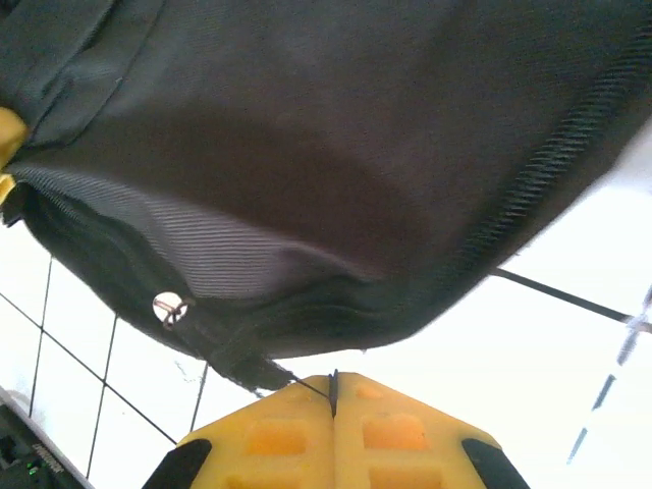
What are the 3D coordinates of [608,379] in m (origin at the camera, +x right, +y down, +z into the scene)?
(0.114, 0.052, 0.160)

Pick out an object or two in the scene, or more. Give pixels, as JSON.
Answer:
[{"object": "small round silver stud", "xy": [168, 307]}]

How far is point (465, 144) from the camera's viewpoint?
108mm

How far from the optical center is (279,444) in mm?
71

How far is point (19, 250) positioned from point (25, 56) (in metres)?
0.260

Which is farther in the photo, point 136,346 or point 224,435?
point 136,346

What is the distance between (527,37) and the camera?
104mm

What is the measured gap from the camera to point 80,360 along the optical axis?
34.5 cm

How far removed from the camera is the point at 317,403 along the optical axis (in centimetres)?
7.5

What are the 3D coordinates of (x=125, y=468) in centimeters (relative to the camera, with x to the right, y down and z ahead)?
(-16.2, 17.8, 32.3)

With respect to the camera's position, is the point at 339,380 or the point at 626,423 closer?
the point at 339,380

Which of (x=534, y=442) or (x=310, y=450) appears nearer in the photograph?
(x=310, y=450)

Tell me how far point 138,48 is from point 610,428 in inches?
9.78

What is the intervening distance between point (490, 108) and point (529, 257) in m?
0.089

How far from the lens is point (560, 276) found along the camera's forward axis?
16.6 cm

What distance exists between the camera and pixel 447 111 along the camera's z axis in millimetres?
110

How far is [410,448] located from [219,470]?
34 millimetres

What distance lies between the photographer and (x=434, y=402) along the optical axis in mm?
195
